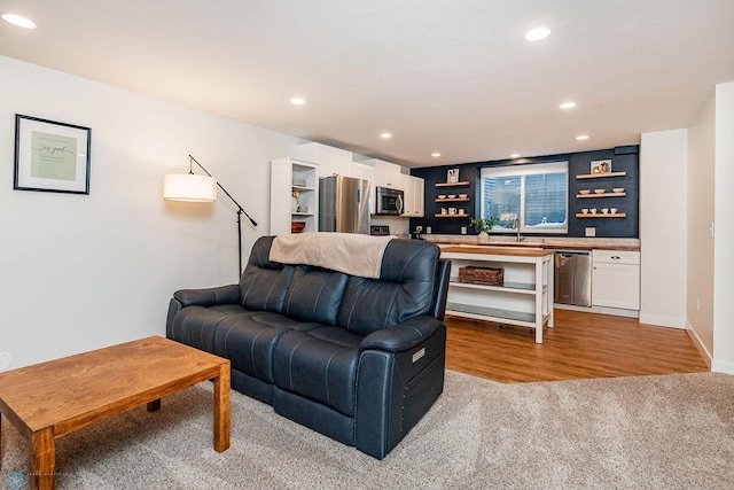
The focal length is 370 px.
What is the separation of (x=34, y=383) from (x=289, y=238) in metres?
1.88

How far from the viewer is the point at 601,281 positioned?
16.8ft

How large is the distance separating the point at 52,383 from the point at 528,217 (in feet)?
20.8

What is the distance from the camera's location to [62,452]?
1.85 meters

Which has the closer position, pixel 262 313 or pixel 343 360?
pixel 343 360

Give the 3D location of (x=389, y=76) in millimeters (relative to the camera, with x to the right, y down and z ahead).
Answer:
(172, -1293, 2863)

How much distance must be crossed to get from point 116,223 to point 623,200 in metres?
6.25

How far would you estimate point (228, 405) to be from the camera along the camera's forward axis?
188 centimetres

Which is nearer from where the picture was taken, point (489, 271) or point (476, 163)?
point (489, 271)

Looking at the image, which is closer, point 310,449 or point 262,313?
point 310,449

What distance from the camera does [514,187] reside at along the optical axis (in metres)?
6.46

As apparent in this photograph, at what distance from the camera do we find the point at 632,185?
5.30 meters

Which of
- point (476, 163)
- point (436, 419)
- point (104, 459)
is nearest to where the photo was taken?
point (104, 459)

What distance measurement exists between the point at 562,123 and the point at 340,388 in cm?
381

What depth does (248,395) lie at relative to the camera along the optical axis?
7.97 ft

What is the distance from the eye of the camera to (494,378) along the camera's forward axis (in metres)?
2.86

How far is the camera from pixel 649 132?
450 cm

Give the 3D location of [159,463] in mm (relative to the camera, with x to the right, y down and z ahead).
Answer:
(-987, 1039, 1779)

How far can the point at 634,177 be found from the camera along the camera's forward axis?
527 centimetres

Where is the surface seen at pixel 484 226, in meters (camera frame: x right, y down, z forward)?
(1.98, -0.31, 6.28)

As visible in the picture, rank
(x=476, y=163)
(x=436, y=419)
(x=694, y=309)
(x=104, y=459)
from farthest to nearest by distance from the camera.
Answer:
(x=476, y=163) > (x=694, y=309) > (x=436, y=419) > (x=104, y=459)

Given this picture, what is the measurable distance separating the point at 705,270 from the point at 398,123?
3.24 meters

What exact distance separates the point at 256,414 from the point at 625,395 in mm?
2456
